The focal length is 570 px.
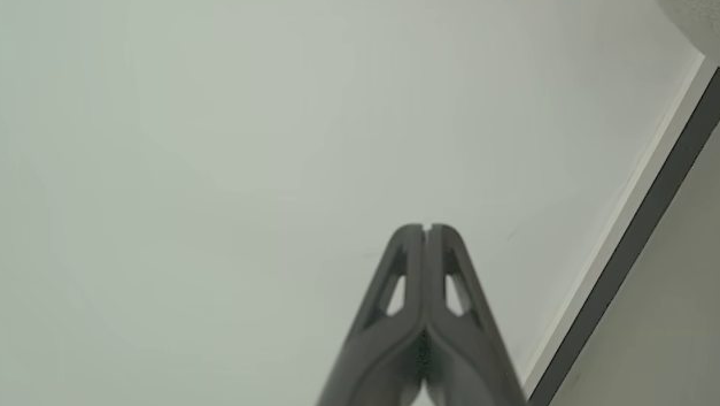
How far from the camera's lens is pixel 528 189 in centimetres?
71.2

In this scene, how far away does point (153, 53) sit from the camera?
0.63 metres

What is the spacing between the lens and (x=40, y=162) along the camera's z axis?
69.2cm

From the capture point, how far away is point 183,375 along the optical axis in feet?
2.84

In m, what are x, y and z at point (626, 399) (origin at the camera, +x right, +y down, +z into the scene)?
(0.362, 0.269, 0.724)

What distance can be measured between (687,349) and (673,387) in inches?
2.02

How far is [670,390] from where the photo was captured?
0.65m

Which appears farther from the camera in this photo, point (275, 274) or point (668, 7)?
point (275, 274)

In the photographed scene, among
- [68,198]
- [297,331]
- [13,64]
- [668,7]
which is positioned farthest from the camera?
[297,331]

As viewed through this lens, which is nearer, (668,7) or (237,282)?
(668,7)

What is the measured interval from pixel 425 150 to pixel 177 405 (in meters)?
0.56

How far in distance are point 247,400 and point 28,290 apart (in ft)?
1.11

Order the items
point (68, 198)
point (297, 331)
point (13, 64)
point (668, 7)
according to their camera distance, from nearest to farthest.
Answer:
1. point (668, 7)
2. point (13, 64)
3. point (68, 198)
4. point (297, 331)

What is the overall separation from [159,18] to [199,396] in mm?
557

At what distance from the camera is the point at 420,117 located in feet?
2.18

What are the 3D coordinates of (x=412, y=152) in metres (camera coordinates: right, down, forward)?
(0.064, -0.063, 0.689)

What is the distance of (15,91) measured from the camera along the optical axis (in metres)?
0.65

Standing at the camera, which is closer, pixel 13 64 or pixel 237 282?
pixel 13 64

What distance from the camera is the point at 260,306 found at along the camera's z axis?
31.59 inches

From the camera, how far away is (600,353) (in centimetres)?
80.9

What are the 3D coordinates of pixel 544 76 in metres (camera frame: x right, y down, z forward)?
(0.216, -0.149, 0.639)

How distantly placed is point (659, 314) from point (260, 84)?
0.58 meters

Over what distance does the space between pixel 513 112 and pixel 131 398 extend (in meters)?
0.70
